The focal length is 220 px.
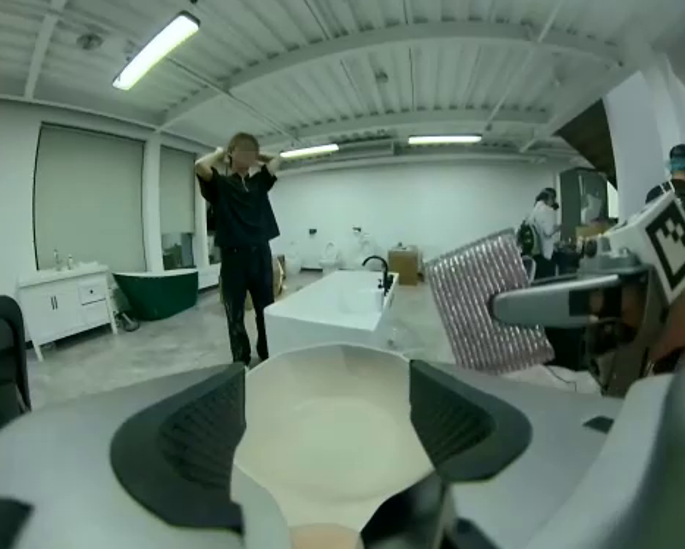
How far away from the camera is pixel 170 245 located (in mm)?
3139

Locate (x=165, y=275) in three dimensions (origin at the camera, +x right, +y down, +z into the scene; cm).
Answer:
(-238.6, 5.0, 248.6)

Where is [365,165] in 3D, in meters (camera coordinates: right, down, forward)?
(0.532, -2.393, 4.492)

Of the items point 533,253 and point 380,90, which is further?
point 380,90

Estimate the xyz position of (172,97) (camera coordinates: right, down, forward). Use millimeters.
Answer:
(-2151, -2211, 1835)

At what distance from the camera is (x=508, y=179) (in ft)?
12.521

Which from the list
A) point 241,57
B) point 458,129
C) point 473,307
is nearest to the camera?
point 473,307

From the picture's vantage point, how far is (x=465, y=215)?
4212 millimetres

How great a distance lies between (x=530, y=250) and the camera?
186.8 centimetres

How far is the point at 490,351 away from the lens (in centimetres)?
16.4

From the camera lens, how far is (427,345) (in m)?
1.989

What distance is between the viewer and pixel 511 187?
3832 mm

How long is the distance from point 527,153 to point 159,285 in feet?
21.838

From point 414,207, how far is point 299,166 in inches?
108.20

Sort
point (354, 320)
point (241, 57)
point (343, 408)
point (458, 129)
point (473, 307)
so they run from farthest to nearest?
point (458, 129) → point (241, 57) → point (354, 320) → point (343, 408) → point (473, 307)

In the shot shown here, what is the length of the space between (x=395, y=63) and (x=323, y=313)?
2.600m

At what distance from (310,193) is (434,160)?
2.870 meters

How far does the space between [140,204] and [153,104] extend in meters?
1.441

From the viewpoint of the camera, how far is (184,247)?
11.191 feet

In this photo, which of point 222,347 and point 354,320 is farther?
point 222,347

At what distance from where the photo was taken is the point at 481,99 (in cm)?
222.4

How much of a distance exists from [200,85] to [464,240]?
5.191m
